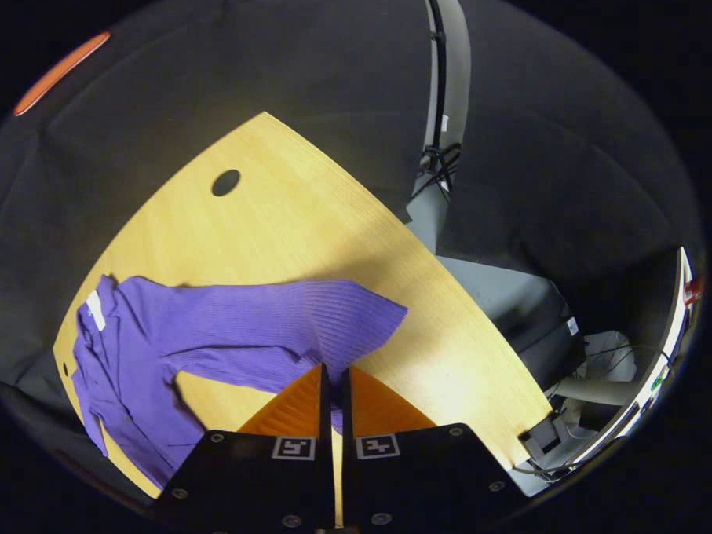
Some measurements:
### Give the depth of the purple ribbed garment seen at (136, 363) relative to the camera. Give it in mm. Number only.
252

### The wooden table seen at (293, 221) to the purple ribbed garment seen at (136, 363), how far, in mm? Number only.
348

### How far apart are the spot at pixel (351, 215) and the spot at pixel (381, 444) in real space, point to point, in mm? Number only.
253

### What is the direct line distance between the spot at pixel (432, 374) and the spot at pixel (182, 230), in mm? Number only.
402

### The wooden table seen at (293, 221) vs the spot at pixel (381, 444): how much deeper into the scene is the first, in mm? Number only.
227

